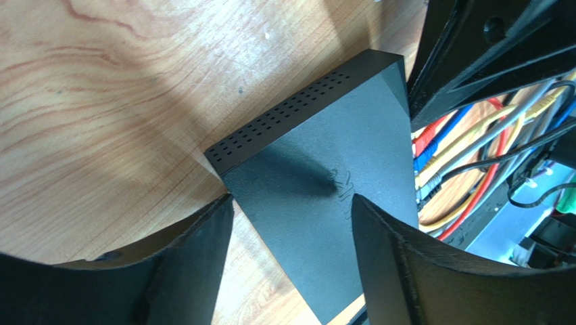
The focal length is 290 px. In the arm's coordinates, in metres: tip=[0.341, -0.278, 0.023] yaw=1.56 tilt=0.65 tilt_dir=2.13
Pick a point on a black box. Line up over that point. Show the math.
Black box: at (322, 150)
Spot straight below the gripper: (290, 201)
Gap right in the image ≈ 0.015 m
Gap up in the image ≈ 0.027 m
Image right, in the arm's axes = (cos(yaw), sin(yaw)) = (cos(1.56), sin(1.56)) = (0.011, 1.000)
Image up, in the arm's axes = (-sin(yaw), cos(yaw)) = (-1.000, 0.011)
Move = gap right × image right + gap up × image up = 0.015 × (0.011, 1.000) + 0.027 × (-1.000, 0.011) = (-0.027, 0.015) m
Target = tip + move = (0.341, -0.278) + (-0.027, 0.015) = (0.314, -0.263) m
Length of the move = √((-0.027)² + 0.015²) = 0.031 m
Lined up to begin with (within 0.02 m)? 0.031 ≥ 0.02, so no
